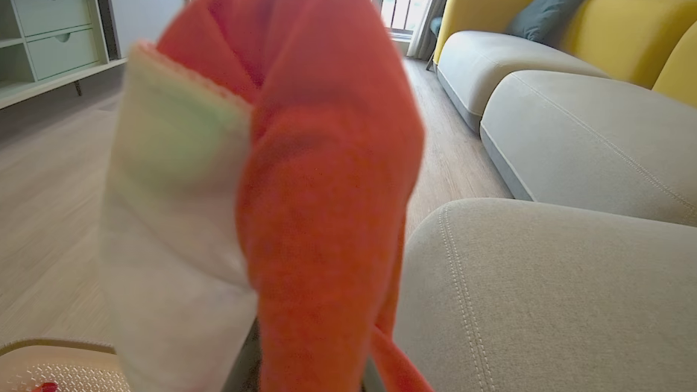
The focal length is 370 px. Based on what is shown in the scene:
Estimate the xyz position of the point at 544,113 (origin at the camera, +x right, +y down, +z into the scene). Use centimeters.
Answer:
(55.5, -23.3, 114.0)

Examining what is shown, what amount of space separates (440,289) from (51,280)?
816 mm

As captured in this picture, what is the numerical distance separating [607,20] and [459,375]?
2120 millimetres

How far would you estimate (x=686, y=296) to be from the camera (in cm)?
35.0

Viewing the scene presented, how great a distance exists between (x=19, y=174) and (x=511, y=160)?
1.59 m

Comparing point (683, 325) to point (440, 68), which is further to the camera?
point (440, 68)

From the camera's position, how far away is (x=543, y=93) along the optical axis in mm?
1214

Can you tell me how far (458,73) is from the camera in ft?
6.75

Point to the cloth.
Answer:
(317, 200)

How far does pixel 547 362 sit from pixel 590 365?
28 millimetres

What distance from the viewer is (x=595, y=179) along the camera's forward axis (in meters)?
0.84

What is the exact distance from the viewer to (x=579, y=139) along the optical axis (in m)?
0.95

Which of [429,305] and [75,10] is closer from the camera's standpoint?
[429,305]

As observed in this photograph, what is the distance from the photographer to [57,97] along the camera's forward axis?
165.7 cm

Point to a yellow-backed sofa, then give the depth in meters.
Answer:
[607, 21], 1.855 meters

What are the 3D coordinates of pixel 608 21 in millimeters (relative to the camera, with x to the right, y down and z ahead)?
(1186, -796, 1856)

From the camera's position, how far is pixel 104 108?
1607mm

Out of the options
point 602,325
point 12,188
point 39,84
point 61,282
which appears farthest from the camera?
point 39,84

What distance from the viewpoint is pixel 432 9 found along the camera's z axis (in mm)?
3416
